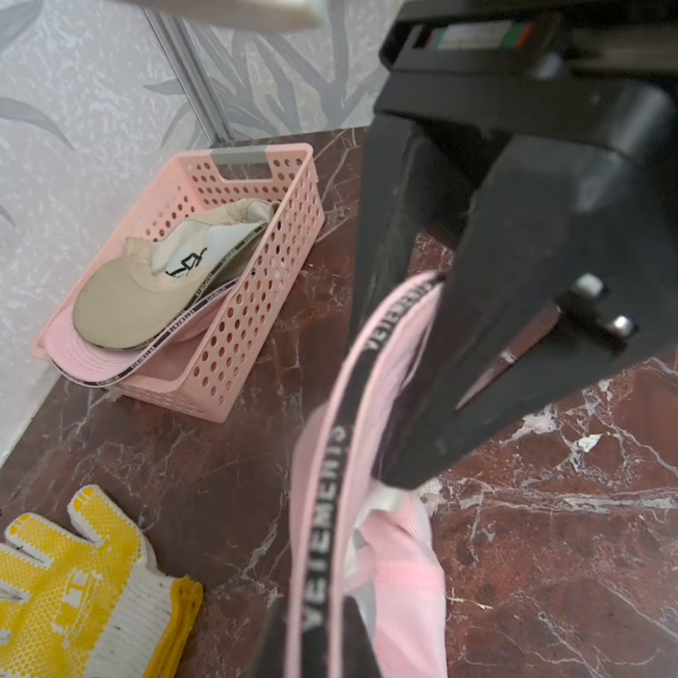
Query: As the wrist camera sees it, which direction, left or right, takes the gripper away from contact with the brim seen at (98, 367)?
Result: Right.
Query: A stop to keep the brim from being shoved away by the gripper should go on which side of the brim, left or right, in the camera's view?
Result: Left.
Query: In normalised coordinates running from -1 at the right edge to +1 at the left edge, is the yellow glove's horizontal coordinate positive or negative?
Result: Positive.
